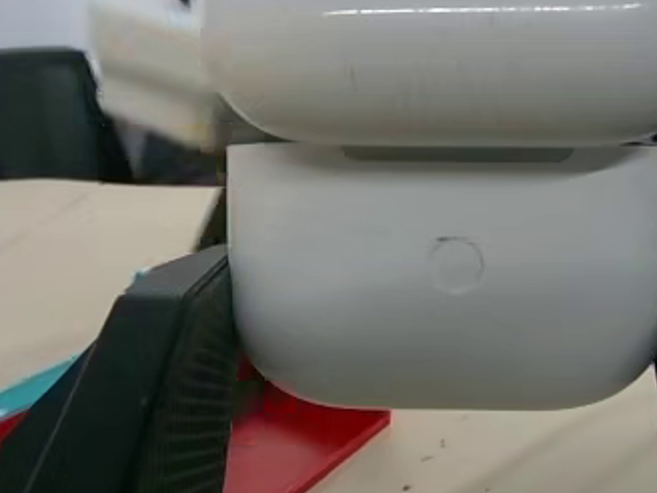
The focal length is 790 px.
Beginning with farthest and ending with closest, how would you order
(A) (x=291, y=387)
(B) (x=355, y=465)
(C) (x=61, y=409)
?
(B) (x=355, y=465)
(A) (x=291, y=387)
(C) (x=61, y=409)

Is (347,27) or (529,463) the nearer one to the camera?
(347,27)

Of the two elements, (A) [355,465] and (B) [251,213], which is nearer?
(B) [251,213]

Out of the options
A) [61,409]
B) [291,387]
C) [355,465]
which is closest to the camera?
[61,409]

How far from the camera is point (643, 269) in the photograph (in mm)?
82

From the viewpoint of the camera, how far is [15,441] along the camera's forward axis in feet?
0.217

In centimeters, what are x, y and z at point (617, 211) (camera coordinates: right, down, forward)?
(3.0, -0.4, 8.1)

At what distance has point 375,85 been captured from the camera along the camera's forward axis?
7.6 centimetres

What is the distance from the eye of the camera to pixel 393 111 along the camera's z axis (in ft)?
0.252

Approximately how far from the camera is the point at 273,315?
8.8 cm

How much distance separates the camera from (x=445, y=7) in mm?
74

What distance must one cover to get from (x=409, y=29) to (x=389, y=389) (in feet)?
0.129

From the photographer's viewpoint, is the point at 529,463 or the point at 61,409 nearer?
the point at 61,409

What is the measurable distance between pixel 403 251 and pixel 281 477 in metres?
0.226

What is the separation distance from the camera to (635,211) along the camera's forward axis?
0.265 ft

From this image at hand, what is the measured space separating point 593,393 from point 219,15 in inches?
2.21

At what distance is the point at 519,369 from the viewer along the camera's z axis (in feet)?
0.277

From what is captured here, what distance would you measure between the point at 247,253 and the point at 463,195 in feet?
0.081

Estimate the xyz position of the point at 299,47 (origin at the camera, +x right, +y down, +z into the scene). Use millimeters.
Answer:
(-3, -19, 75)

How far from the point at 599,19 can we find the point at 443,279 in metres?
0.031

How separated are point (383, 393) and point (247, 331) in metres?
0.017

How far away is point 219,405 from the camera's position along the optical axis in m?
0.085

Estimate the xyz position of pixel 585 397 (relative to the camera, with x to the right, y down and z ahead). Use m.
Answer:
(0.028, 0.017, 0.085)
